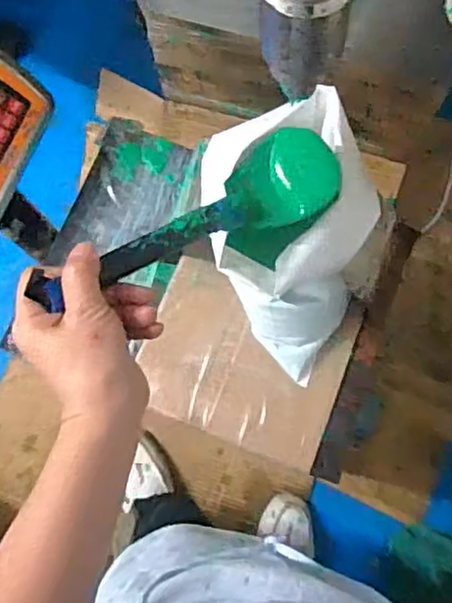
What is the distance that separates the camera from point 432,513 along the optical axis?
1212mm

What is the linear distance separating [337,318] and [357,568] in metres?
0.66

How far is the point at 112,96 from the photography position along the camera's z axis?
1.19 m

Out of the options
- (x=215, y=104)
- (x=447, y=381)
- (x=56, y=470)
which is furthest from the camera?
(x=447, y=381)

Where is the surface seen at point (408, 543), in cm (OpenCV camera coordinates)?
(32.2, 41.5, 118.9)

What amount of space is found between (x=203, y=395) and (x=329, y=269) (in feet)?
0.84

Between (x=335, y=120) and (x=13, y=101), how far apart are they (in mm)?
357

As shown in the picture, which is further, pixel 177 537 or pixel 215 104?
pixel 215 104

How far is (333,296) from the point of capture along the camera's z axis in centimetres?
66.5

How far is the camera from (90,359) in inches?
15.53

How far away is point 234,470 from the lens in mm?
1241

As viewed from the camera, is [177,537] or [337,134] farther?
[177,537]

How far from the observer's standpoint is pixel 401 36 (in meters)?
0.83

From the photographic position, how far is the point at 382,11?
818 millimetres

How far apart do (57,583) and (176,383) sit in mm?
390

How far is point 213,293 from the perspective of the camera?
2.499ft

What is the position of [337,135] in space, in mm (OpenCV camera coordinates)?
(99, -150, 555)

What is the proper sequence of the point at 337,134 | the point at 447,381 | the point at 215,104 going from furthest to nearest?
the point at 447,381 → the point at 215,104 → the point at 337,134

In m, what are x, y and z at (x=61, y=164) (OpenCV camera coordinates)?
(-0.405, -0.342, 1.556)

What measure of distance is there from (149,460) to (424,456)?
1.675 feet

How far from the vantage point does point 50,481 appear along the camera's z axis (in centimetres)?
38.3

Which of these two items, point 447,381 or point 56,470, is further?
point 447,381

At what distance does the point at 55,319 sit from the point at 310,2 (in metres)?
0.25
